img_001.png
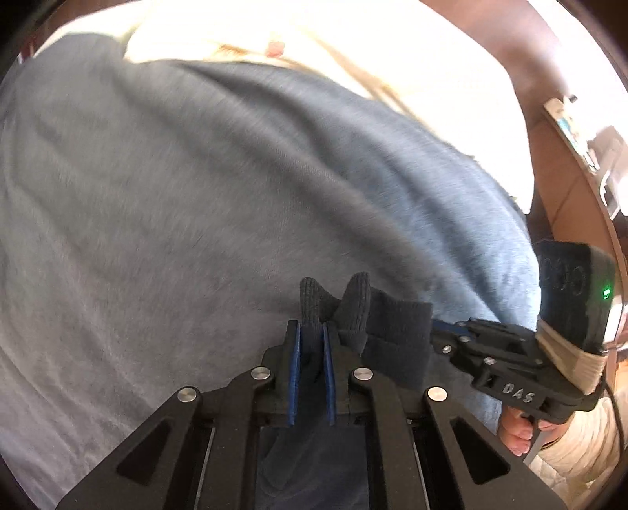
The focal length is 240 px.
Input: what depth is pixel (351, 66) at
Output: 19.2 centimetres
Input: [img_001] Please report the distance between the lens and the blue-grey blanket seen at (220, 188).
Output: 15.0 centimetres
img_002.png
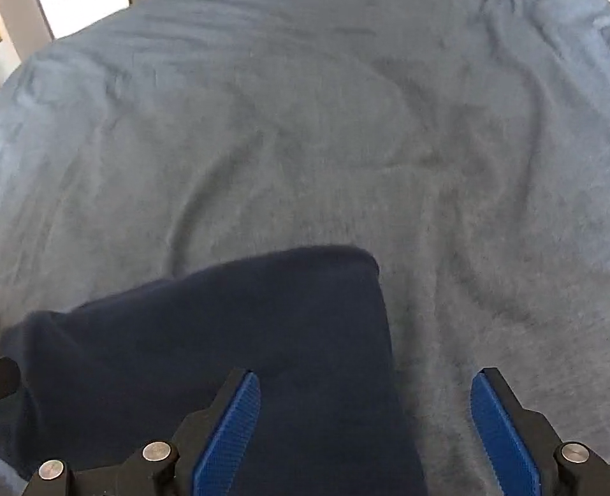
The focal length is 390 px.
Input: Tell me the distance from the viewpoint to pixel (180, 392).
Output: 18.3 centimetres
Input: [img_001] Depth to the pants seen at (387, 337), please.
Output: 12.3 centimetres
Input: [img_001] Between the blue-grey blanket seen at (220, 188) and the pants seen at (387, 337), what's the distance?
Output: 14.0 centimetres
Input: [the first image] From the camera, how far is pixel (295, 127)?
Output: 16.5 centimetres
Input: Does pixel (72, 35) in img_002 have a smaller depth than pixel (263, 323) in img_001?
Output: no
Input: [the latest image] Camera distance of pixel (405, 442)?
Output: 15.0 centimetres
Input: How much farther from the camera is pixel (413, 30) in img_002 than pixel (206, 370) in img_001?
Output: 33.9 centimetres
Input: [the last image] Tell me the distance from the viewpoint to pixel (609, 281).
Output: 19.0 centimetres
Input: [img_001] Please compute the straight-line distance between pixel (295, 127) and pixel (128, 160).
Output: 13.2 centimetres
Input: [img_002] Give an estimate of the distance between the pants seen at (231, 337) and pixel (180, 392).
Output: 4.0 centimetres
